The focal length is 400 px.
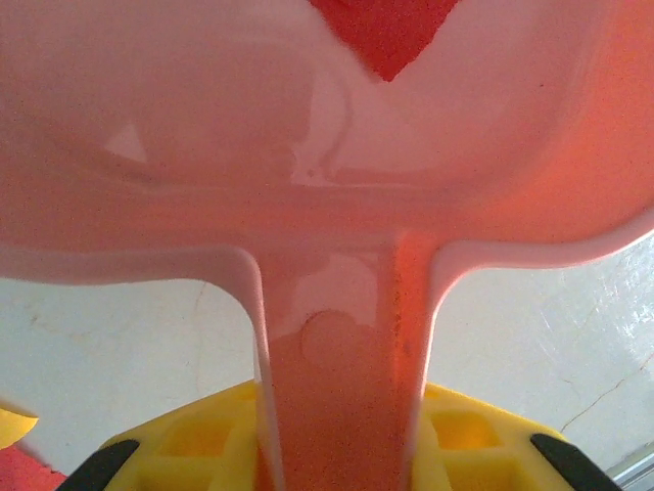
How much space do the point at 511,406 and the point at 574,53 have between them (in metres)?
0.154

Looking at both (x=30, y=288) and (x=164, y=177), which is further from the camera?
(x=30, y=288)

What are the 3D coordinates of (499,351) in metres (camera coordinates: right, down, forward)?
(0.069, 0.043, 0.161)

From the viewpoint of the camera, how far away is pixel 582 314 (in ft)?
0.527

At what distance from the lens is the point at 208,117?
3.29 inches

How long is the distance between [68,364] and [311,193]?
0.102m

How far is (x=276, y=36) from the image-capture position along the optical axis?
0.081m

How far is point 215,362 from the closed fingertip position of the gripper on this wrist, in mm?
58

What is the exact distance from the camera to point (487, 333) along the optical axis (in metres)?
0.155

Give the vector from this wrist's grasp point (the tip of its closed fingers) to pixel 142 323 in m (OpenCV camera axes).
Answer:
(-0.058, -0.011, 0.029)

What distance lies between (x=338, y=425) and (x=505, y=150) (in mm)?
65

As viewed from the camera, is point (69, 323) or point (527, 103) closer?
point (527, 103)

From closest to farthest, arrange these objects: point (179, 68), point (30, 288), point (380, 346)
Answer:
point (380, 346)
point (179, 68)
point (30, 288)

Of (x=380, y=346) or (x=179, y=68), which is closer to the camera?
(x=380, y=346)

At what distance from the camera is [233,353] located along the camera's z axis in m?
0.135

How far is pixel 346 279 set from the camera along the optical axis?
5.9 cm

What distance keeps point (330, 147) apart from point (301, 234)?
0.034 m

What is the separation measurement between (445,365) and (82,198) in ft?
0.453

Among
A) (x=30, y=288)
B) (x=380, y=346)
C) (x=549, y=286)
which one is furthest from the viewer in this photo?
(x=549, y=286)

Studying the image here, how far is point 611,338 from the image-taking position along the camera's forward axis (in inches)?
6.78

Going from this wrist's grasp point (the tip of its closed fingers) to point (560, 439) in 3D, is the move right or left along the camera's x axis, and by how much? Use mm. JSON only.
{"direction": "right", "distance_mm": 36}

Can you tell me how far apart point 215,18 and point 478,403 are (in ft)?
0.299

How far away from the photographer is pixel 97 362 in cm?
12.6

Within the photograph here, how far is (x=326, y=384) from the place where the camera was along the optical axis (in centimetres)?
6.0

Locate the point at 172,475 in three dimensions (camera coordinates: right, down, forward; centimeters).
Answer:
(-2.3, 3.4, 5.9)

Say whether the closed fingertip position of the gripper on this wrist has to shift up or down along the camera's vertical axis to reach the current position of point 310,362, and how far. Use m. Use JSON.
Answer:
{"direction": "up", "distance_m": 0.018}

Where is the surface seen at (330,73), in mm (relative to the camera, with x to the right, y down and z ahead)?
(1, -36, 84)
